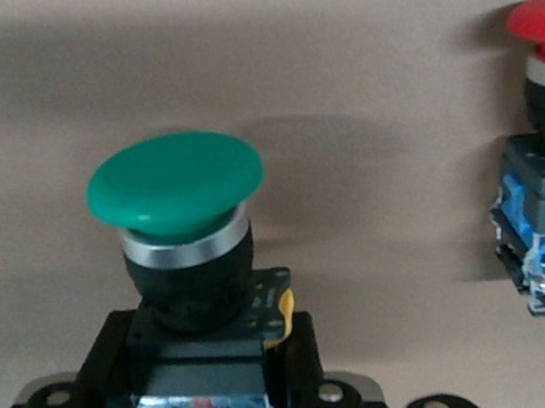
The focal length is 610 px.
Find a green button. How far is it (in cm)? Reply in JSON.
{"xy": [170, 190], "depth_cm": 12.2}
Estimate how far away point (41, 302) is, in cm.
18.9
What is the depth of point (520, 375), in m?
0.187
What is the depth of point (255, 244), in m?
0.178
